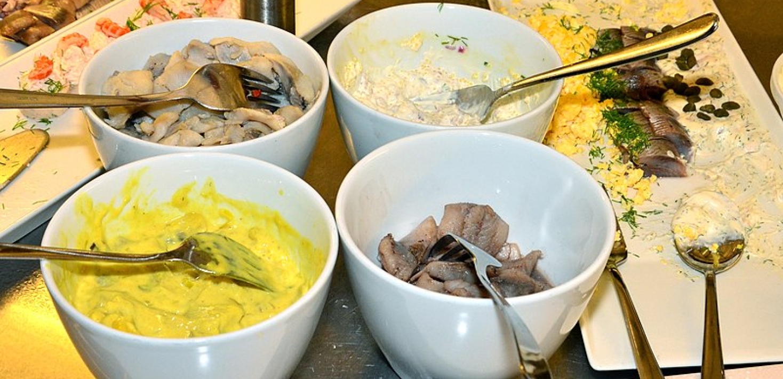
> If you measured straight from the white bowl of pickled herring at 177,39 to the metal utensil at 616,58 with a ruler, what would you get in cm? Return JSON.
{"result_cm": 27.5}
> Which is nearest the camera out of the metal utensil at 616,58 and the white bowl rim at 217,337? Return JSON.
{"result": "white bowl rim"}
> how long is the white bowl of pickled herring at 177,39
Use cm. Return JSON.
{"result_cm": 15.0}
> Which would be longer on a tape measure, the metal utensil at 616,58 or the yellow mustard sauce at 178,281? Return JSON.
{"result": "metal utensil"}
